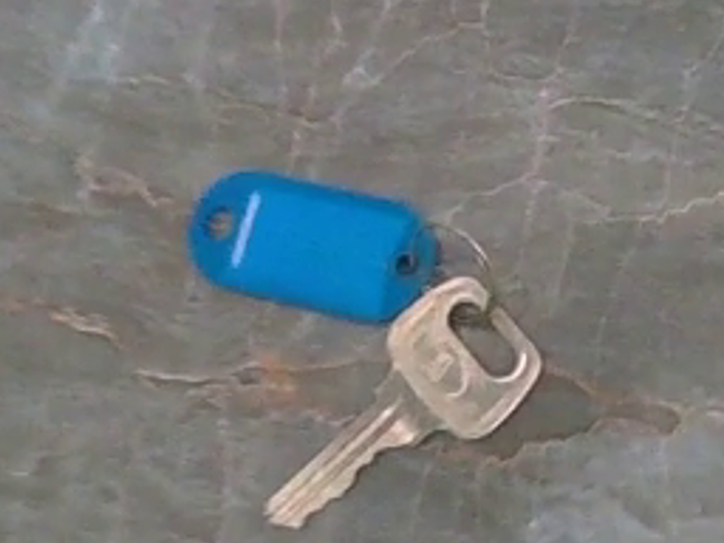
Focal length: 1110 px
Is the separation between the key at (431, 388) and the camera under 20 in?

yes

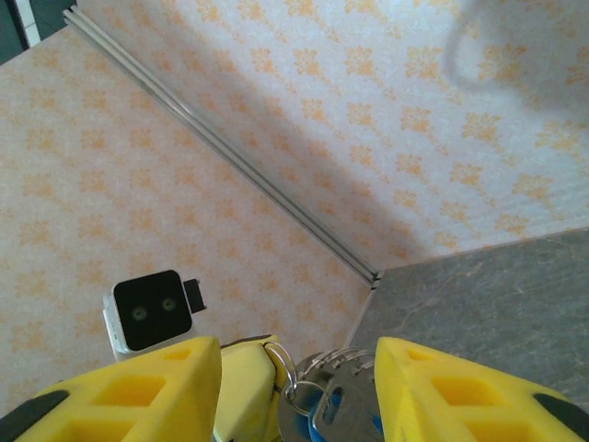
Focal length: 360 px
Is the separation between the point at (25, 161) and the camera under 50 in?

yes

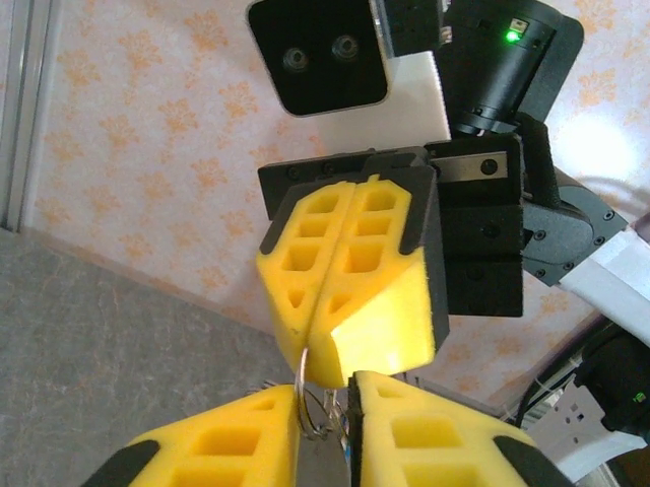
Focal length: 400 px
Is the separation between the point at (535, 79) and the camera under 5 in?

no

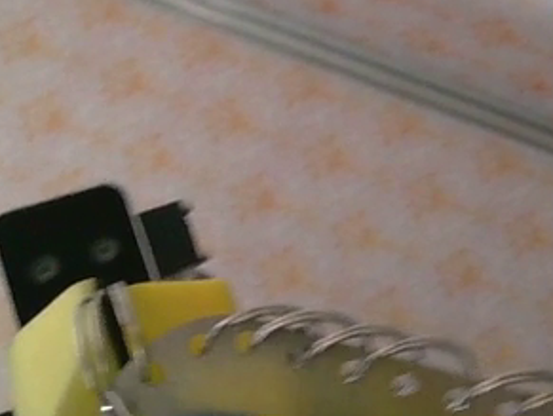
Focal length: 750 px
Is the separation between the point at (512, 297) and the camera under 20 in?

no

